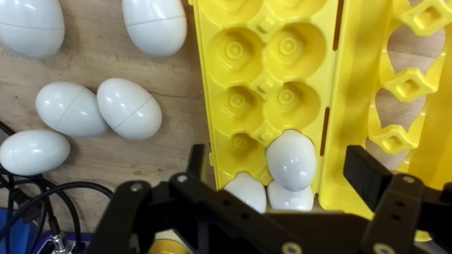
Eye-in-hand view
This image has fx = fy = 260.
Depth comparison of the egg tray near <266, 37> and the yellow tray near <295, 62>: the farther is the yellow tray.
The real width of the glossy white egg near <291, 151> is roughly 4.7 centimetres.
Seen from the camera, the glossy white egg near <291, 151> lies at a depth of 22.6 centimetres.
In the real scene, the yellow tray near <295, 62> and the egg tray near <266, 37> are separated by 4.7 centimetres, point to point.
